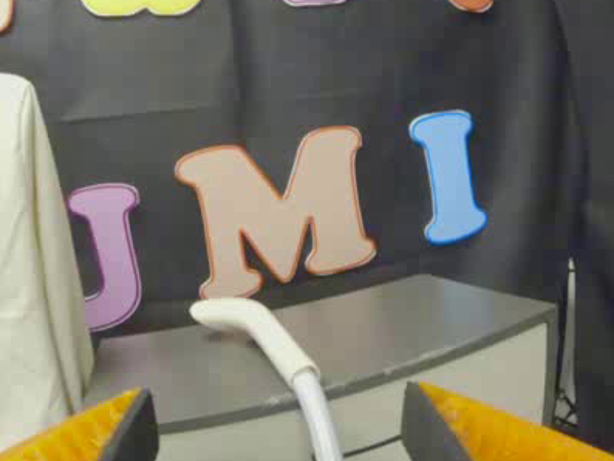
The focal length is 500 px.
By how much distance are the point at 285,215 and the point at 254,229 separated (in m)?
0.063

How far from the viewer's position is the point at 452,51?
0.967 metres

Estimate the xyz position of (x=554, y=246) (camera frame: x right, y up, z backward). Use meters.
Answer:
(0.565, -0.056, -1.044)

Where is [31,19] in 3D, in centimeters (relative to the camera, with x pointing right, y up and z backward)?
(-50.1, 42.6, -72.5)

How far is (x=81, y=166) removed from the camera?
0.783 metres

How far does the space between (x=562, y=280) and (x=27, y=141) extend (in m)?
1.111

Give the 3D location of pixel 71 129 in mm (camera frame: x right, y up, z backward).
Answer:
(-403, 191, -771)

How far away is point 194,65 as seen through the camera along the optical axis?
82.1 cm

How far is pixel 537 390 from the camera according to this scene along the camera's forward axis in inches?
20.79

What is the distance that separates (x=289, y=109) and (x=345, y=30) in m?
0.225

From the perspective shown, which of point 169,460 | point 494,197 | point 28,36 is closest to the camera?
point 169,460

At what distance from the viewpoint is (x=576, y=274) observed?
1081 millimetres

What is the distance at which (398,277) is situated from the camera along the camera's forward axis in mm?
971

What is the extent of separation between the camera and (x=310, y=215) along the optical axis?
90.5cm

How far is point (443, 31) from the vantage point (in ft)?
3.147

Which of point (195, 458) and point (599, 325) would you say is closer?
point (195, 458)

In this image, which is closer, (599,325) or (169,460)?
(169,460)

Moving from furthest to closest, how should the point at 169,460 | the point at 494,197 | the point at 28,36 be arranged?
the point at 494,197, the point at 28,36, the point at 169,460

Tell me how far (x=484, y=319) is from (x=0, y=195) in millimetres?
540

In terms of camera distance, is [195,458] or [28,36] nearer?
[195,458]

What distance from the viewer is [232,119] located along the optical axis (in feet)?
2.790

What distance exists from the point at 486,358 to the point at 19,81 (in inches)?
24.06

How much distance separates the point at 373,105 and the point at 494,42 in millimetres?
378
